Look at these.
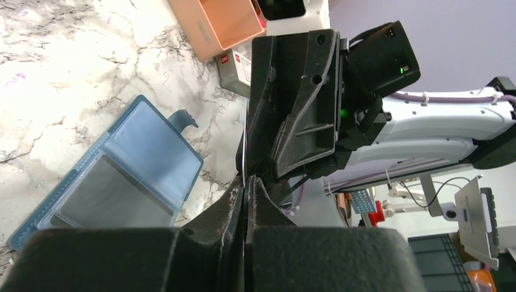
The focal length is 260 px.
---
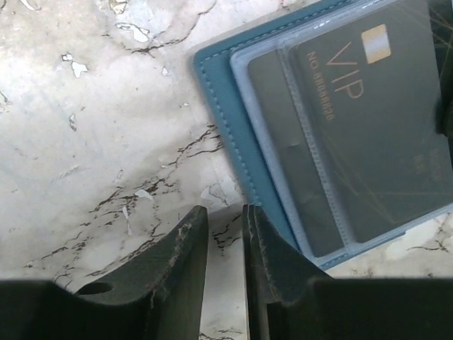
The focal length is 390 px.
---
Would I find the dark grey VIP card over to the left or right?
right

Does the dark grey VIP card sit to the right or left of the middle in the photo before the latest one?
left

